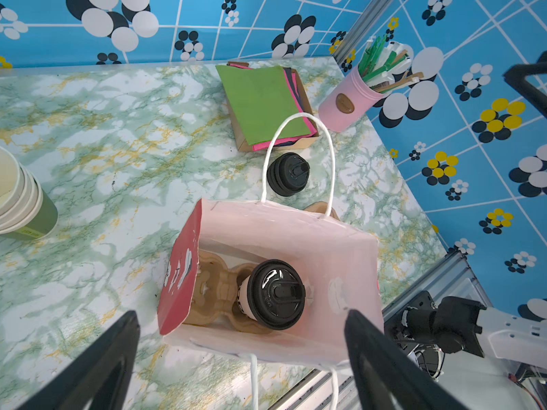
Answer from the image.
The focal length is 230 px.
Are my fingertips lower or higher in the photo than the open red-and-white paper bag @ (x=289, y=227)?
lower
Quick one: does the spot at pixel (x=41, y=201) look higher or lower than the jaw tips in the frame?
higher
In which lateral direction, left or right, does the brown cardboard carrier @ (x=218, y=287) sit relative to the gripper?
left
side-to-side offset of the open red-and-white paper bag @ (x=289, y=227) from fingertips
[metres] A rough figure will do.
0.07 to the right
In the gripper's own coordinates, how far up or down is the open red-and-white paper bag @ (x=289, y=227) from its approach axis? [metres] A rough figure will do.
0.08 down
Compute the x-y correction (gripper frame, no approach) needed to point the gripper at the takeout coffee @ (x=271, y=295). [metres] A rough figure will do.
0.05 to the right / 0.18 down
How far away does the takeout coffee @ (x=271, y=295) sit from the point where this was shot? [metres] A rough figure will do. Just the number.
0.32
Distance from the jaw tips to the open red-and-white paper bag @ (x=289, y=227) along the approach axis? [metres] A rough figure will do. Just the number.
0.18
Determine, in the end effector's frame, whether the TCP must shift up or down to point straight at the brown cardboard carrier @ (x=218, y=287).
down
